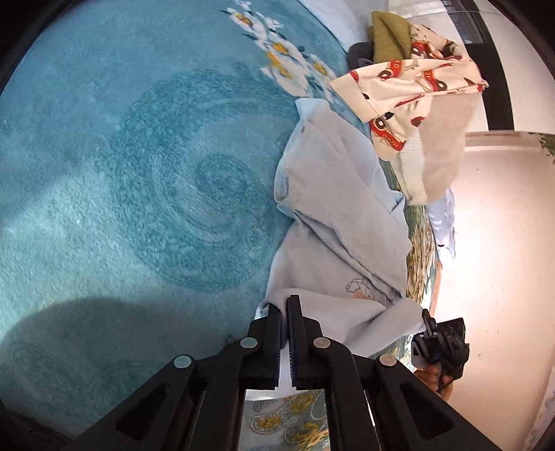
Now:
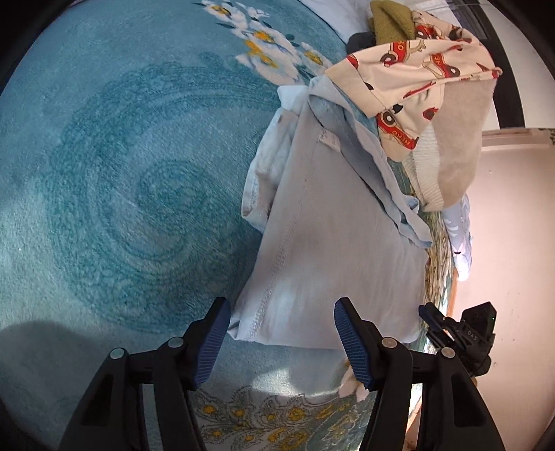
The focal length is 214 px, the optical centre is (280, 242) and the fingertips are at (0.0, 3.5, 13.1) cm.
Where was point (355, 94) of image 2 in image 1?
[354, 103]
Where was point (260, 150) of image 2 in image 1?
[287, 152]
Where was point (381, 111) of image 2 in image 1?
[374, 117]
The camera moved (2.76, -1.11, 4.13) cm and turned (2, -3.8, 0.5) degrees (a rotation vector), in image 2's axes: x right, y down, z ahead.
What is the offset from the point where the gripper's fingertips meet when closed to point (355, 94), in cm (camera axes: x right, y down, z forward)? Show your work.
Same point in image 1: (354, 103)
Lens distortion: large, but it has little effect on this depth
Corrected for the turn = (354, 103) rotated by (-2, 3.8, -0.5) degrees = (367, 109)
Disparity in y = 109 − 94 = 15 px
Pixels from centre = 109 − 242 = -133 px
Depth = (focal length × move down − pixels from centre × move ahead) ÷ disparity = (214 × (-1.11) − (-133) × 4.13) ÷ 15 = (-237.54 − (-549.29)) ÷ 15 = 311.75 ÷ 15 = 20.8 cm
Right of the camera ≈ 9.3 cm
Down from the camera ≈ -18.6 cm
Offset = (right, down, depth) − fingertips = (9.3, -18.6, 20.8) − (0.0, 3.5, 13.1) = (9.3, -22.1, 7.7) cm
Would closing now pinch that exact spot? no
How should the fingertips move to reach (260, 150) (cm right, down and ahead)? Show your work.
Same point in image 1: (287, 152)
Lens distortion: small
Corrected for the turn = (287, 152) rotated by (-2, 3.8, -0.5) degrees = (300, 160)
Disparity in x = 300 − 260 = 40 px
Pixels from centre = 300 − 280 = 20 px
Depth = (focal length × move right − pixels from centre × move ahead) ÷ disparity = (214 × 2.76 − 20 × 4.13) ÷ 40 = (590.64 − 82.6) ÷ 40 = 508.04 ÷ 40 = 12.7 cm
Right of the camera ≈ -1.3 cm
Down from the camera ≈ -5.9 cm
Offset = (right, down, depth) − fingertips = (-1.3, -5.9, 12.7) − (0.0, 3.5, 13.1) = (-1.3, -9.4, -0.4) cm
Would closing now pinch that exact spot? no
